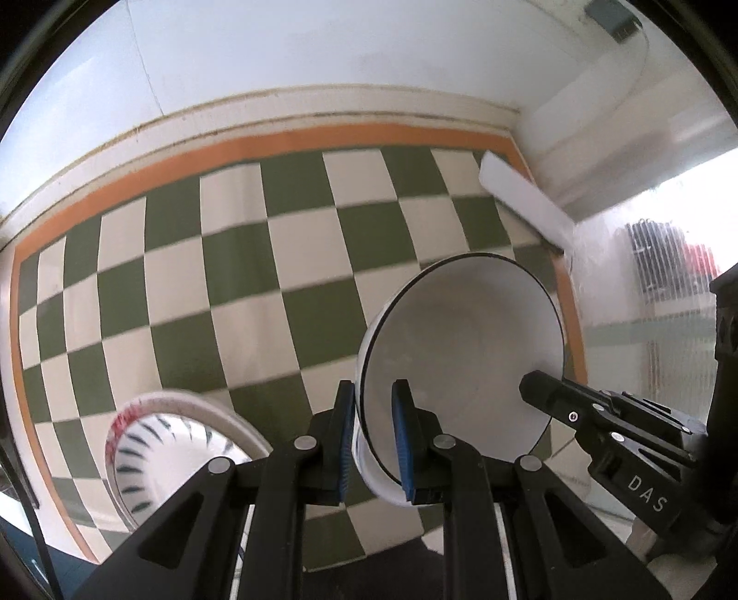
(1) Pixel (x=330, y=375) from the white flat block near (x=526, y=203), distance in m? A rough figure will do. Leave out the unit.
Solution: 0.35
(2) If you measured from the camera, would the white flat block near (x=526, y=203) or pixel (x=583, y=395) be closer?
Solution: pixel (x=583, y=395)
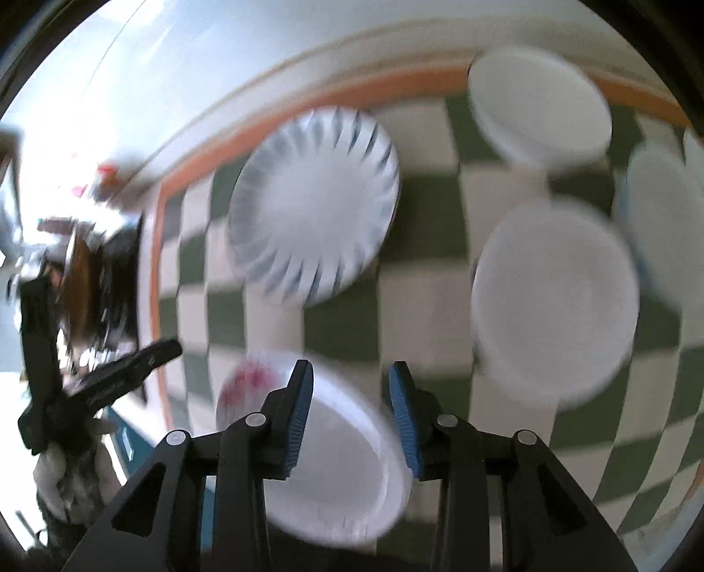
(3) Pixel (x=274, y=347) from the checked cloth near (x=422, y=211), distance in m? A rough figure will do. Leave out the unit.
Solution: 0.20
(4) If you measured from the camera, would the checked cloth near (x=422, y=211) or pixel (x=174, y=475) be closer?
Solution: pixel (x=174, y=475)
